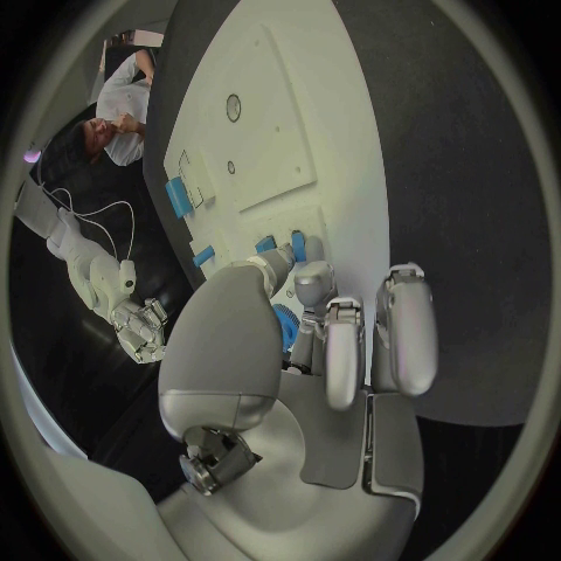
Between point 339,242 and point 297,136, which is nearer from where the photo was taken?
point 297,136

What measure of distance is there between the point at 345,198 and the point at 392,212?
1.42 inches

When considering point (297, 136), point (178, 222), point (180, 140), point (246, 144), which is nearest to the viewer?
point (297, 136)

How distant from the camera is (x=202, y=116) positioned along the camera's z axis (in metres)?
0.140

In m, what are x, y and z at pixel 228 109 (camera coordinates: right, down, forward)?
(-0.054, -0.138, 0.117)

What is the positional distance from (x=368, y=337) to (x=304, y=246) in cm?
11.2

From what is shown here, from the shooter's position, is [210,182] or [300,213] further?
[210,182]

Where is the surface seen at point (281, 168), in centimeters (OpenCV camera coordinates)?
(-0.2, -7.6, 12.2)

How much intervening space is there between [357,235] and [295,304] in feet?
0.401

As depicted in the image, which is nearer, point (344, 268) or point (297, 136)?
point (297, 136)

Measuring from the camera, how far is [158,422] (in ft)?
2.021

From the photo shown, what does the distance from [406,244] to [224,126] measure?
0.191 metres

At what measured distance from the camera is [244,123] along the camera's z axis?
0.381 feet

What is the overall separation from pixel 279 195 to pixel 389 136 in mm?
103

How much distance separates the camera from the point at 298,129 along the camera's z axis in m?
0.097

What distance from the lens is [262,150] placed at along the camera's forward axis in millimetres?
122

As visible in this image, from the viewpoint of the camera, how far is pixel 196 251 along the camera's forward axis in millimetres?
349

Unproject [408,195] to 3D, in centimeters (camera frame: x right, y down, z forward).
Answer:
(8.5, -4.7, 8.2)

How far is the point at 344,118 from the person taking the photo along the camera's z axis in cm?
8.0

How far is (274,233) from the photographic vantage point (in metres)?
0.167

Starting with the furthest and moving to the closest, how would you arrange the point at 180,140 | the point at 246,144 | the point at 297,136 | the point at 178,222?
the point at 178,222, the point at 180,140, the point at 246,144, the point at 297,136

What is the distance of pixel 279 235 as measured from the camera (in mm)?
164
